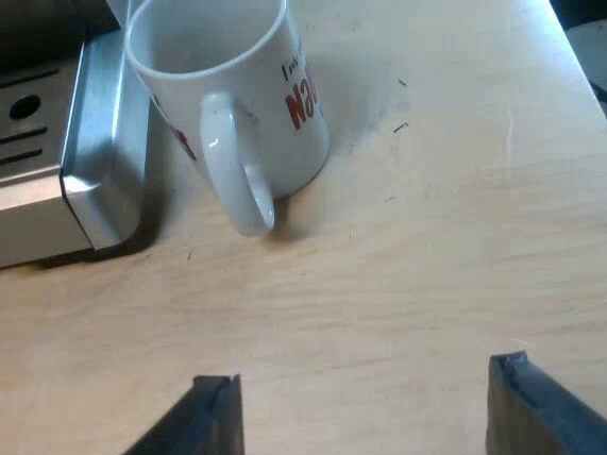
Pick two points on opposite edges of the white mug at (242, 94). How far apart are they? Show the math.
Real size ≈ 7.7 cm
Edge pixels: (175, 135), (306, 57)
Apparent size = √((306 - 175)² + (135 - 57)²) = 152 px
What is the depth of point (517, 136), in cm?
36.2
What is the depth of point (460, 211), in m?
0.342
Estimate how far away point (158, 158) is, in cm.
40.7
